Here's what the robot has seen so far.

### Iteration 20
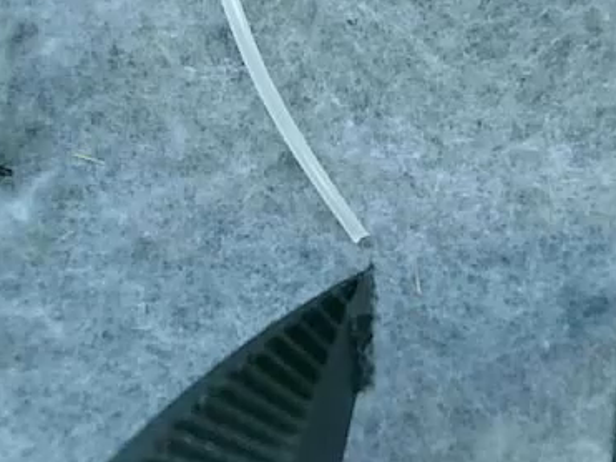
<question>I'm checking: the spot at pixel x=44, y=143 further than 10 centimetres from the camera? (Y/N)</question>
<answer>Y.</answer>

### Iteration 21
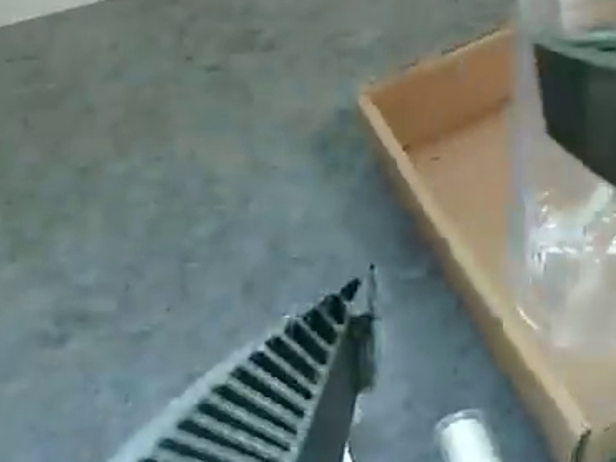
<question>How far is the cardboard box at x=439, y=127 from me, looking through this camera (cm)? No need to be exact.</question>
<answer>Approximately 31 centimetres.</answer>
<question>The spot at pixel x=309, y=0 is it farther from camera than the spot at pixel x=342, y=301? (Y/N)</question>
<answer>Y.</answer>
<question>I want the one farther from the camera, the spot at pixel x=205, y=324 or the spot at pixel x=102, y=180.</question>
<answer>The spot at pixel x=102, y=180 sits farther back.</answer>
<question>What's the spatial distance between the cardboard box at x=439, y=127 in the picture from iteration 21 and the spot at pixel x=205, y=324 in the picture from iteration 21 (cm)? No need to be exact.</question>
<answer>Looks like 13 centimetres.</answer>
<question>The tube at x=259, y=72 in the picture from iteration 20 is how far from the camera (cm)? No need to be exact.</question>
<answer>That's 14 centimetres.</answer>

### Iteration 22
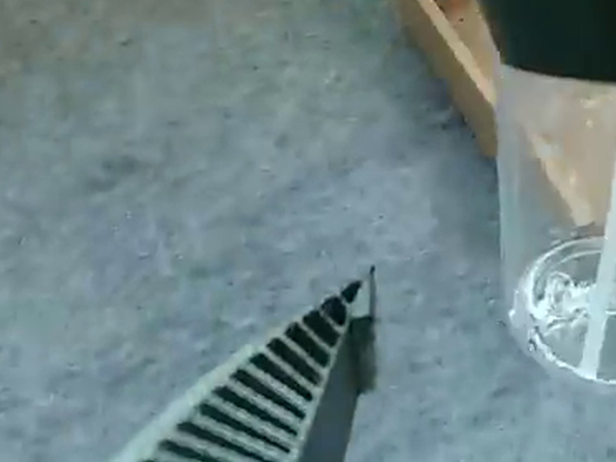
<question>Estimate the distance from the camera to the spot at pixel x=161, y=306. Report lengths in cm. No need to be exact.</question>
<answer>Maybe 28 centimetres.</answer>
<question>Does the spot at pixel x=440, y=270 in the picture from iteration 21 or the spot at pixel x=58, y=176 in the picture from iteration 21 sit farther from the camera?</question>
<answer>The spot at pixel x=58, y=176 in the picture from iteration 21 is farther.</answer>
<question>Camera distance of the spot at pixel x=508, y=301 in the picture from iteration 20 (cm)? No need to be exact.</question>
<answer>About 13 centimetres.</answer>
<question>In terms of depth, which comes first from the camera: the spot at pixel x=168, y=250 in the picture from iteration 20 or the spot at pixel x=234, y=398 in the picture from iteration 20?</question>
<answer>That's the spot at pixel x=234, y=398 in the picture from iteration 20.</answer>
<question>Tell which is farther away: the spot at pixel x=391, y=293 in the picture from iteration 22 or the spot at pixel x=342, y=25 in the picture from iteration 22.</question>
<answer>The spot at pixel x=342, y=25 in the picture from iteration 22, by depth.</answer>
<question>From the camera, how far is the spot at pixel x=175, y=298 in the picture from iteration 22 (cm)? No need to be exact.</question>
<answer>Approximately 28 centimetres.</answer>
